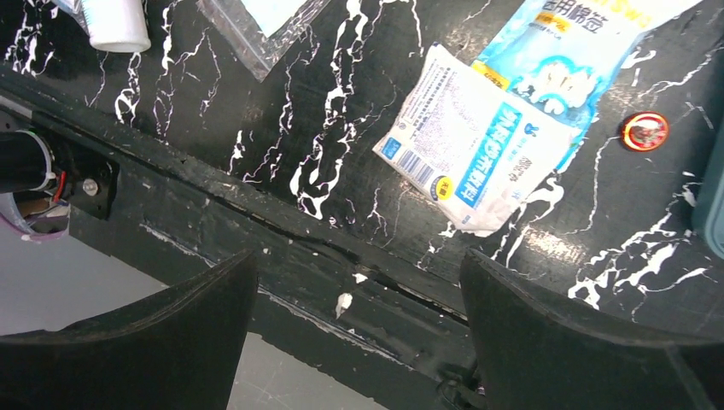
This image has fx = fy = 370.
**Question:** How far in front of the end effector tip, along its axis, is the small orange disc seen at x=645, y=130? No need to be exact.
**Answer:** 4 in

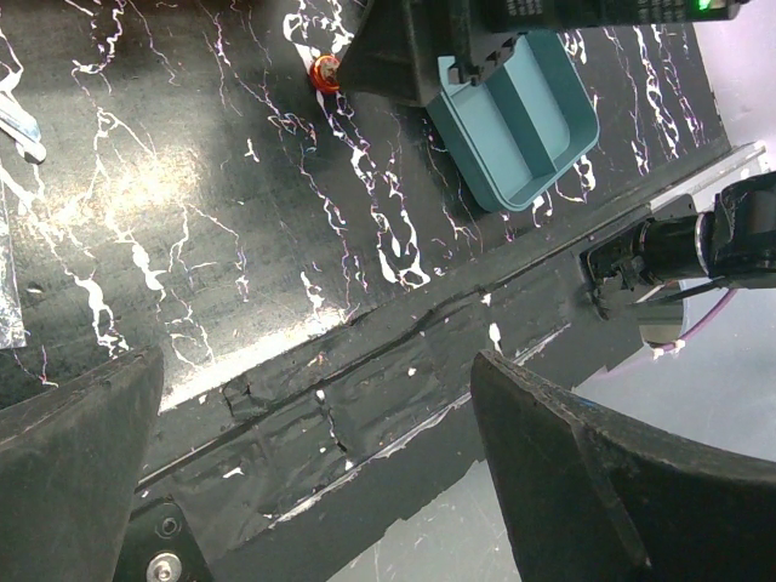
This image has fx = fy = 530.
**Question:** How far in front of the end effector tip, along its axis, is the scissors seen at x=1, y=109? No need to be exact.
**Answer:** 7 in

